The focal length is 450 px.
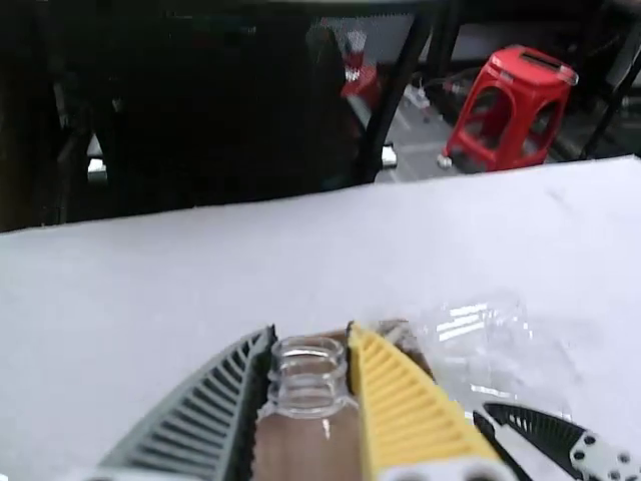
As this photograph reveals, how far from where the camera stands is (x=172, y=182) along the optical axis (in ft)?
2.236

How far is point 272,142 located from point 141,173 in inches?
7.73

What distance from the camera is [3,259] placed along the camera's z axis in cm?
42.0

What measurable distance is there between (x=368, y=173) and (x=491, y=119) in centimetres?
149.6

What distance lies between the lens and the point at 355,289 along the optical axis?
460 mm

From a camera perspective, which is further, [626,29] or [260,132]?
[626,29]

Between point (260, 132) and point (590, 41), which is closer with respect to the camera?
point (260, 132)

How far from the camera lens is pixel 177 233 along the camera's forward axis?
1.542ft

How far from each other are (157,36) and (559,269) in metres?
0.521

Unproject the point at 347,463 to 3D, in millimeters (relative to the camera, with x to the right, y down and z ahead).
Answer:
(19, 167, 341)

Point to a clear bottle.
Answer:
[305, 376]

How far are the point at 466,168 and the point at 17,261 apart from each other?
1.864m

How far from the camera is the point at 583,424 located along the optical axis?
394mm

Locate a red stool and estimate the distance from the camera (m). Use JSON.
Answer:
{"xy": [521, 104], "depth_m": 1.775}

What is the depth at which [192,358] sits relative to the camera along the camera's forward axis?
384mm

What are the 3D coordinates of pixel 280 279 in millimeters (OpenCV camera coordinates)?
(-41, 38, 455)

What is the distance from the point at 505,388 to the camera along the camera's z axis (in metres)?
0.407

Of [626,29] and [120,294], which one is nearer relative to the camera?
[120,294]

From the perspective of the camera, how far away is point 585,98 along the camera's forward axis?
8.127ft
